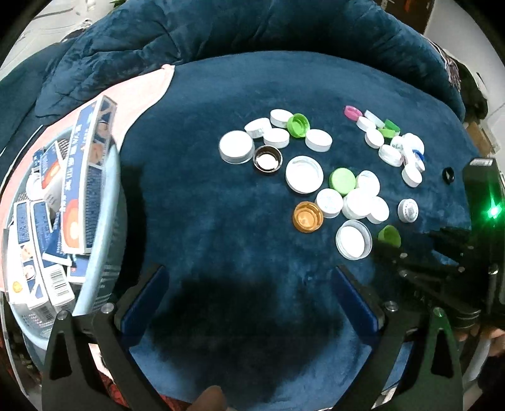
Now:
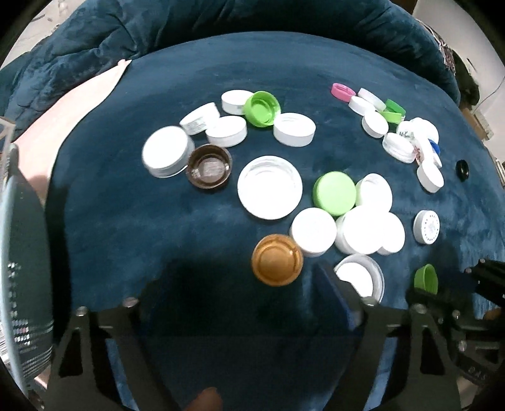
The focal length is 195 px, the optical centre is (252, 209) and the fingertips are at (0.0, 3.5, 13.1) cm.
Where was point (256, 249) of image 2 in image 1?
[295, 209]
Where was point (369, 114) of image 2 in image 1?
[370, 131]
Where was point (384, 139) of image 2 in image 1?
[380, 149]
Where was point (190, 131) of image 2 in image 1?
[253, 136]
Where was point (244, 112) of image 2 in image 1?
[286, 126]
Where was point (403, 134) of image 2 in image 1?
[395, 146]
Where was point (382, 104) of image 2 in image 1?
[382, 123]
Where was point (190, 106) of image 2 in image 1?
[245, 117]
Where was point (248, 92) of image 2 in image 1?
[289, 112]
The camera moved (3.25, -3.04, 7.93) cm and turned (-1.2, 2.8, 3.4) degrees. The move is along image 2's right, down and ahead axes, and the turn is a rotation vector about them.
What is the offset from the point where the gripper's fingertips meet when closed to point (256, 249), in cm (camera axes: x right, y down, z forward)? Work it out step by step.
Same point in image 1: (295, 209)
Lens distortion: small
With the camera's turn undone = (295, 209) rotated by (1.2, -2.8, -3.4) degrees = (285, 203)
Shift in y = 203 - 249 = -46 px
Pixels from centre = 203 - 209 = -6 px
Depth = (focal length * move down - pixels from centre * move ahead) / shift = (195 * (-3.04) - (-6) * 7.93) / (-46) = (-592.8 - (-47.58)) / (-46) = -545.22 / (-46) = 11.9 cm
Right of the camera = (x - centre x) * depth / focal length = (256 - 252) * 11.9 / 195 = 0.2 cm
Down from the camera = (y - centre y) * depth / focal length = (249 - 209) * 11.9 / 195 = 2.4 cm
Offset = (right, down, depth) - fingertips = (0.2, 2.4, 11.9) - (0.0, 3.5, 13.1) = (0.2, -1.1, -1.2) cm
Between the fingers? maybe
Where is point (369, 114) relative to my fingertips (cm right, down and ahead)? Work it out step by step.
Same point in image 1: (370, 131)
Lens distortion: too large to triangulate
Depth: about 16.2 cm
Right of the camera: about 12.6 cm
Down from the camera: about -10.1 cm
Offset = (right, down, depth) - fingertips = (12.6, -10.1, 16.2) - (0.0, 3.5, 13.1) = (12.6, -13.6, 3.1) cm
Between the fingers? no
